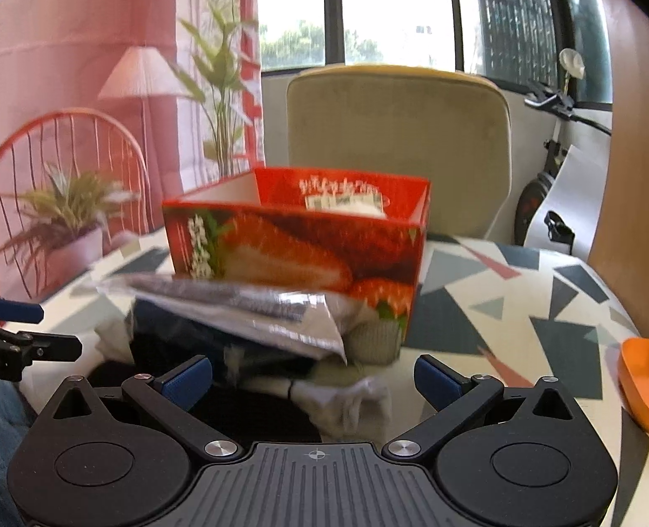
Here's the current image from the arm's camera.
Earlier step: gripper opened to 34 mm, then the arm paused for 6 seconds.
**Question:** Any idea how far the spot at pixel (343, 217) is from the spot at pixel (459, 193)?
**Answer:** 15.1 in

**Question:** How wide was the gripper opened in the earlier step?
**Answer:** 34 mm

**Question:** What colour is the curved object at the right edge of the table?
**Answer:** Orange

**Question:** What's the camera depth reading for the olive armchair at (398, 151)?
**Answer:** 20.5 in

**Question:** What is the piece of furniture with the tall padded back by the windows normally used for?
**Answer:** It is normally used for sitting on.

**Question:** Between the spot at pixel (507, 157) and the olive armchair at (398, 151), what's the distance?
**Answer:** 8.6 in

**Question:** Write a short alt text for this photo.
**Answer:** A robot gripper faces a table holding a fruit-printed box and a pile of fabric and plastic packaging, with a chair and windows behind.

